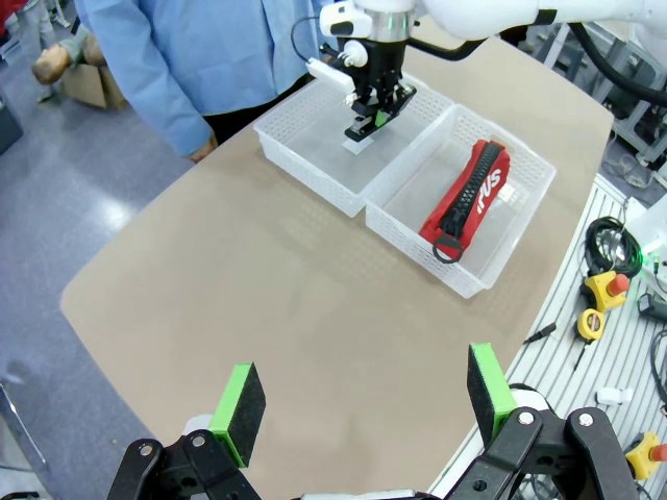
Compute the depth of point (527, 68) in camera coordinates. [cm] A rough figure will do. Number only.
83
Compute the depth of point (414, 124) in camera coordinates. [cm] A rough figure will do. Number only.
69
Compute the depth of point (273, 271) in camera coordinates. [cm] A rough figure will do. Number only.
54
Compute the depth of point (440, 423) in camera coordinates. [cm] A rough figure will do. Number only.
45
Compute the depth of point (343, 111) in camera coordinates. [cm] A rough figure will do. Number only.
69
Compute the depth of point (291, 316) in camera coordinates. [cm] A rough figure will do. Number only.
51
